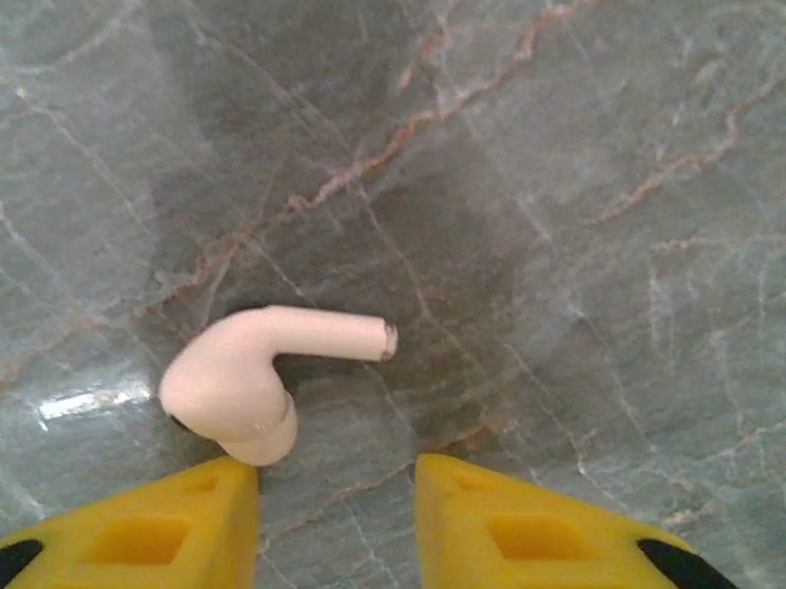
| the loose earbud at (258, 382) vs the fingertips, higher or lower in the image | Higher. |
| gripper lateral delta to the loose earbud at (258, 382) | Left by 1.1cm. |
